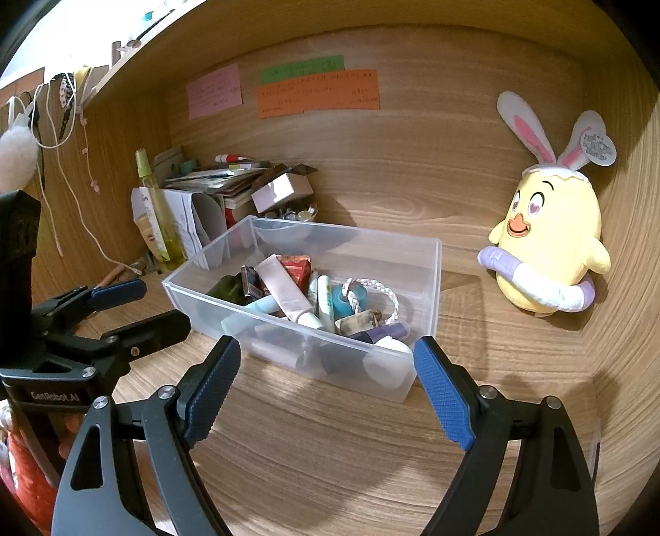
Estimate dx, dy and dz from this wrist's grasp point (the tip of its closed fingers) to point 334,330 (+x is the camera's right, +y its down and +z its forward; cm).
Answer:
(0.8, 2.0, 11.7)

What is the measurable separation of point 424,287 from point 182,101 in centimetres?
58.5

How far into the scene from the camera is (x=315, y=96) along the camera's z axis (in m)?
0.320

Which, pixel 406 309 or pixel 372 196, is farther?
pixel 372 196

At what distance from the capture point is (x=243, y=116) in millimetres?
378

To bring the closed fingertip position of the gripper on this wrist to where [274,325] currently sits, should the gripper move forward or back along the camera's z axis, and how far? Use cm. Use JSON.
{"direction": "forward", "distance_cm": 5.3}

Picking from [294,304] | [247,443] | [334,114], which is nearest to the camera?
[247,443]

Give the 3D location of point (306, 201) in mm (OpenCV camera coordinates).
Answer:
(-32, -120, 409)

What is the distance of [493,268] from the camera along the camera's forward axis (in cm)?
23.6

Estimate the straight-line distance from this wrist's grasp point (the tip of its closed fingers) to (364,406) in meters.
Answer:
0.103

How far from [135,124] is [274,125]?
322 millimetres

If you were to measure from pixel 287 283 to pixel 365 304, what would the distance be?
89 millimetres

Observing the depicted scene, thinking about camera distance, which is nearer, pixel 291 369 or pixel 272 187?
pixel 291 369

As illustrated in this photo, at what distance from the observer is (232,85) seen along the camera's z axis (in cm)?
34.3

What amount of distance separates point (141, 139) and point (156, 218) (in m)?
0.232

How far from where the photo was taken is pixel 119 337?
0.090 meters

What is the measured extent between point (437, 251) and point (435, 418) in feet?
0.523

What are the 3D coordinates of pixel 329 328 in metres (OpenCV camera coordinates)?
(0.004, 0.055, 0.249)

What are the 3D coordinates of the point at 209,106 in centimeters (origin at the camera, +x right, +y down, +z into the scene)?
(-22.8, -32.7, 38.2)

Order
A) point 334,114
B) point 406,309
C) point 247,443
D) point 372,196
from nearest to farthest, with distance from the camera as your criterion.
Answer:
point 247,443, point 406,309, point 334,114, point 372,196

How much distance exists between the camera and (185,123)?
419mm

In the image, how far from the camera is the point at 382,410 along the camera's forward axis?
18.6 cm

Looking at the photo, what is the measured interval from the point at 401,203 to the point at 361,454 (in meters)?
0.340

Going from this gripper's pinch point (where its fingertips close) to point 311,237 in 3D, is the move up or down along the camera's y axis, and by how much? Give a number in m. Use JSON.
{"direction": "up", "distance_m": 0.082}

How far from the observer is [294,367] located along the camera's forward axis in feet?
0.717

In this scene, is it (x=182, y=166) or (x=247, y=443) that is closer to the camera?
(x=247, y=443)

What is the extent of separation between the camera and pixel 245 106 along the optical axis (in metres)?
0.365
